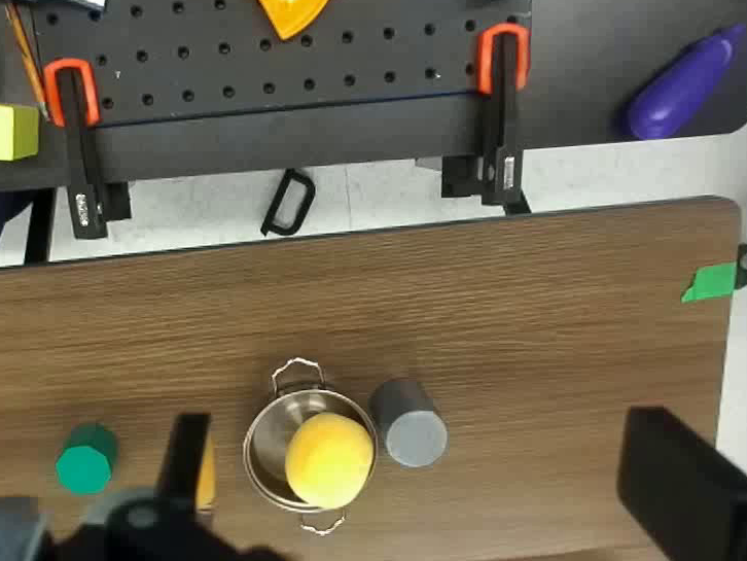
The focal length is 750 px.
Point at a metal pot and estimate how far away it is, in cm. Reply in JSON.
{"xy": [269, 445], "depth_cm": 59.3}
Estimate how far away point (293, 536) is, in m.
0.630
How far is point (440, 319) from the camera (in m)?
0.577
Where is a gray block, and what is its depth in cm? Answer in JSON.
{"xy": [412, 428], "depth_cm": 53.9}
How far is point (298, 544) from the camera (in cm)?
63.2
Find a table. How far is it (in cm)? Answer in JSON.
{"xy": [572, 327], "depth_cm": 58.4}
